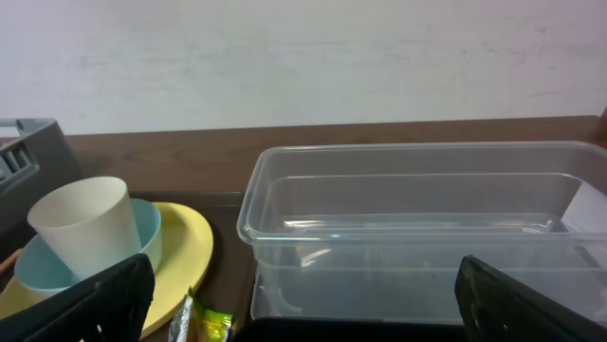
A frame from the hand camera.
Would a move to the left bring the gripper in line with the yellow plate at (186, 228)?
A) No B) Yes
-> B)
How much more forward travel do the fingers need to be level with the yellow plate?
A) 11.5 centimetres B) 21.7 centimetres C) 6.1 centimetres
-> B)
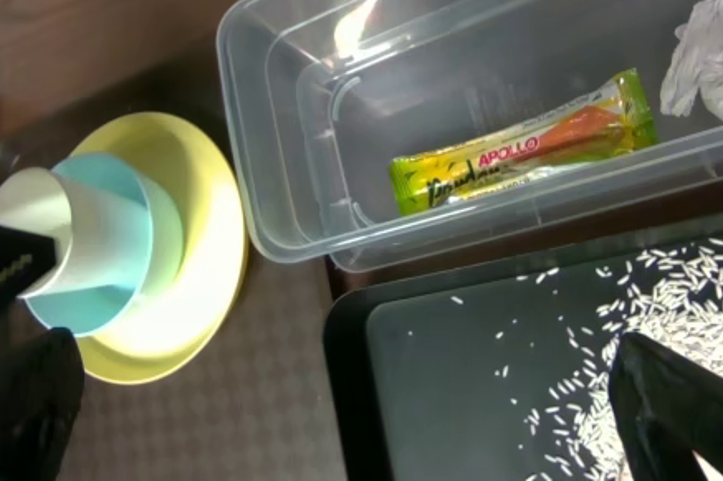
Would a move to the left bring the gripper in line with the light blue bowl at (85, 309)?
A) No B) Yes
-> B)
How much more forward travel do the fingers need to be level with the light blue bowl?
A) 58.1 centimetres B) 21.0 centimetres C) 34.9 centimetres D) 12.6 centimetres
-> B)
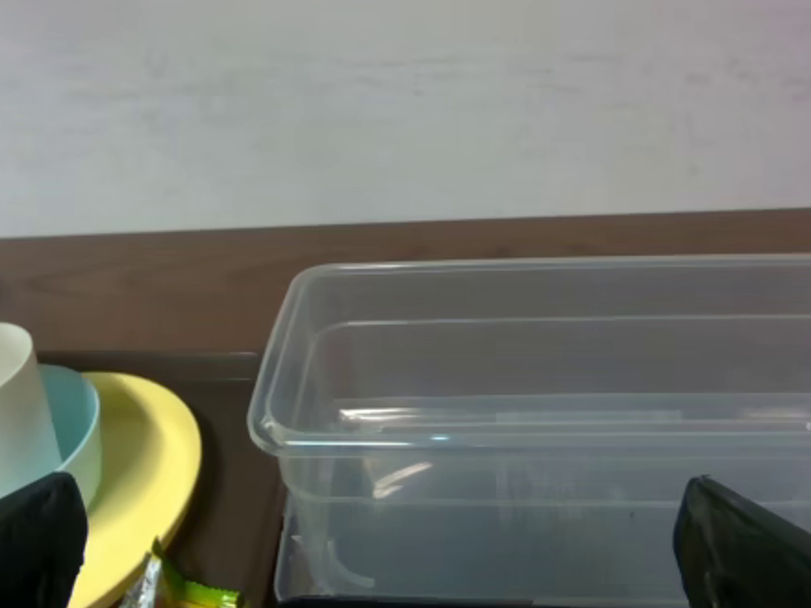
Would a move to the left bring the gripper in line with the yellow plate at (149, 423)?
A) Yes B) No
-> A)
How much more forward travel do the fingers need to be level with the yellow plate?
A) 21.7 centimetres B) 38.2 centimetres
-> A)
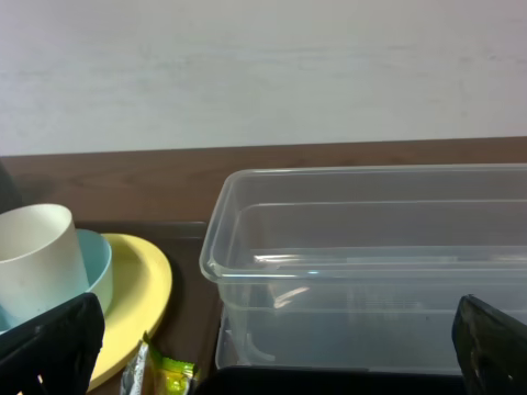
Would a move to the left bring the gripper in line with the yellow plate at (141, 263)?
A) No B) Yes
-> B)
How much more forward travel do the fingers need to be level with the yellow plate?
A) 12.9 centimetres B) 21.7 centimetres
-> B)
